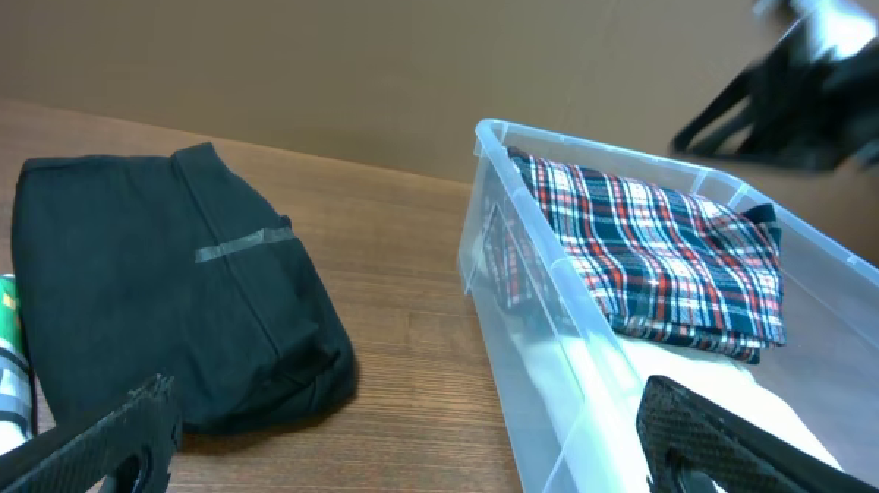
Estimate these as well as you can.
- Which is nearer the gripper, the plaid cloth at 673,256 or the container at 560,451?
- the container
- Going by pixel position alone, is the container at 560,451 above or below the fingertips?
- below
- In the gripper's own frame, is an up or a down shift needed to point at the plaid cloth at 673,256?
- down
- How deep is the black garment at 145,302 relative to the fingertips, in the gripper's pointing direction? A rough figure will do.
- 16 centimeters
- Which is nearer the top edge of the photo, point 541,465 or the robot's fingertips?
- the robot's fingertips
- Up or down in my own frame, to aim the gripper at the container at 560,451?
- down
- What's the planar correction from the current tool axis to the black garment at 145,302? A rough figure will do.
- left 16 centimeters, then down 9 centimeters
